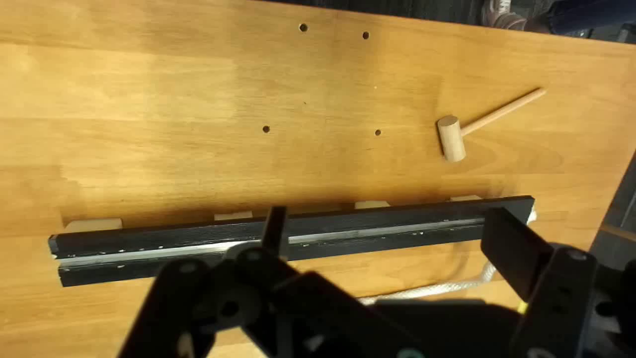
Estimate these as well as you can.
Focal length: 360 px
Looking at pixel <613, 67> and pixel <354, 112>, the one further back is pixel <613, 67>.
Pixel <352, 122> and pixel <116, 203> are 12.9 inches apart.
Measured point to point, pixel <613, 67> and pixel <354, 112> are 17.3 inches apart.
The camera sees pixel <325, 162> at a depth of 20.5 inches.
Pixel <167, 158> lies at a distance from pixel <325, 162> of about 8.3 inches.
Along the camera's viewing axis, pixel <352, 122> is 19.9 inches out.
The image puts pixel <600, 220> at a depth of 28.8 inches.
